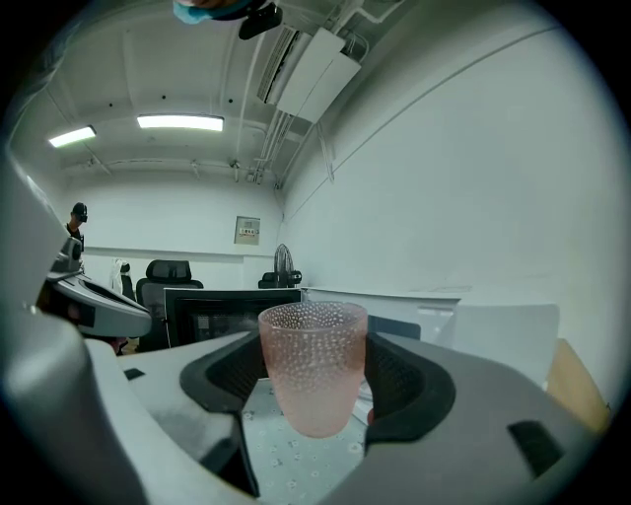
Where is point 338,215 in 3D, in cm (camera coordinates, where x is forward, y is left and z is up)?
(136.2, -21.7, 38.8)

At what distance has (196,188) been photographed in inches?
89.19

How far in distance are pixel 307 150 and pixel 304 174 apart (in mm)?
412

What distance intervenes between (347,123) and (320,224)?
45.48 inches

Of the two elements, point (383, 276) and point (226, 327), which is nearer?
point (226, 327)

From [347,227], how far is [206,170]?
2.964m

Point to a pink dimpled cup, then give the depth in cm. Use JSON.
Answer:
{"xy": [312, 367], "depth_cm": 6.9}

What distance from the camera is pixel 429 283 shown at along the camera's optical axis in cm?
64.8

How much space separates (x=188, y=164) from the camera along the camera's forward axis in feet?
6.545

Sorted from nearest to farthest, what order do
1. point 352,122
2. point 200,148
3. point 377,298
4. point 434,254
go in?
point 377,298
point 434,254
point 352,122
point 200,148

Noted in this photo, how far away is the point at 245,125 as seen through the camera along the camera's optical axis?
1652 mm

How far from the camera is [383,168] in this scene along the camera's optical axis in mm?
915

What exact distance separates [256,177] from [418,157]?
112.70 inches

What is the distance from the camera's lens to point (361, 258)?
1089 millimetres

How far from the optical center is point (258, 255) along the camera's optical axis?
2767 mm

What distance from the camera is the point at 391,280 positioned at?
850 millimetres

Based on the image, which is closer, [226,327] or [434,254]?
[226,327]

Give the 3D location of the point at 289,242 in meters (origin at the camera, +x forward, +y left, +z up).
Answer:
(2.528, 0.450, 0.252)
